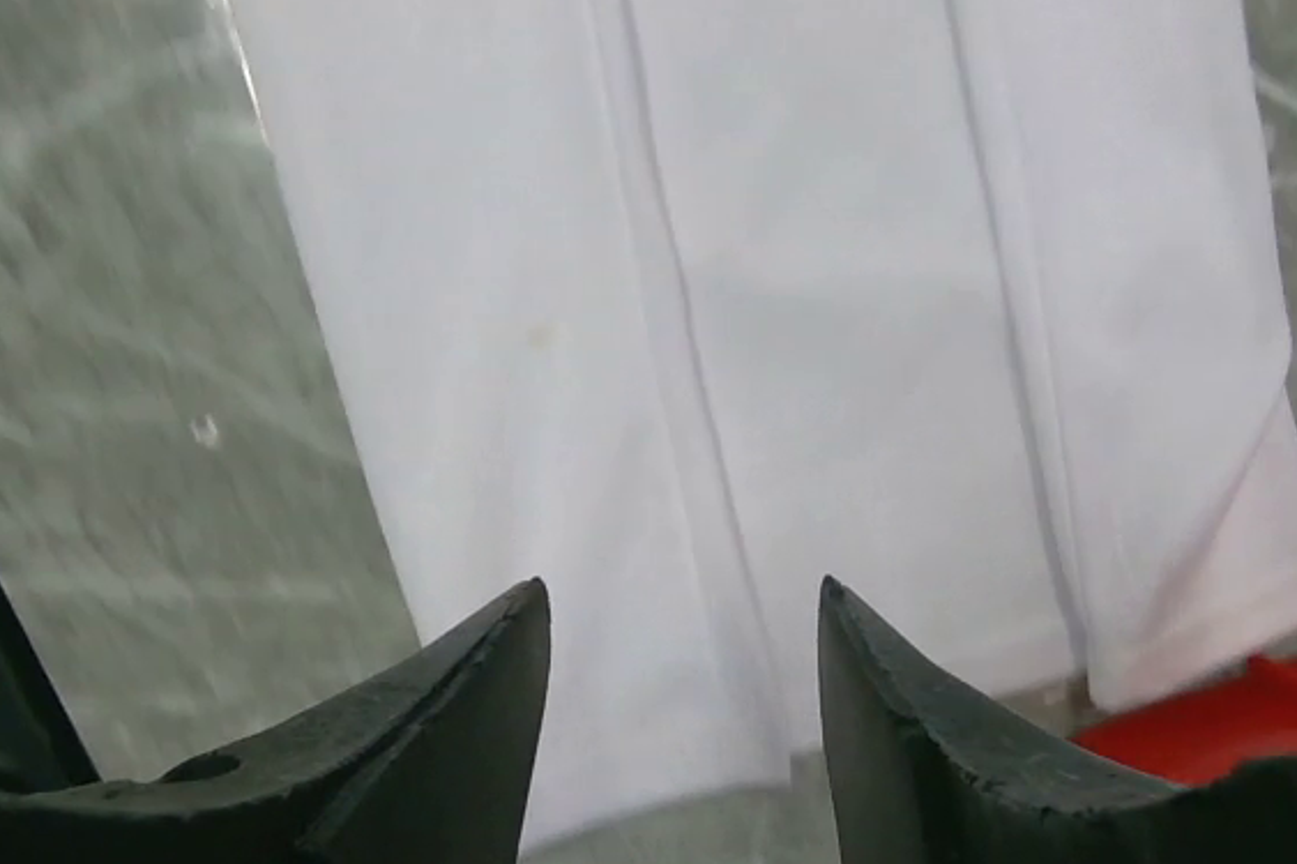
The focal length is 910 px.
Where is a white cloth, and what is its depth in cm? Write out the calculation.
Pixel: (742, 273)
Edge pixels: (345, 403), (1265, 188)
Apparent size = √((1265 - 345)² + (403 - 188)²) = 945 px
Real size ≈ 27.2 cm
Depth = focal length × real size / apparent size = 910 × 27.2 / 945 = 26.2 cm
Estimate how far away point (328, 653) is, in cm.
26.6
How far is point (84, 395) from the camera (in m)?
0.250
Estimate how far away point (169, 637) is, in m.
0.262
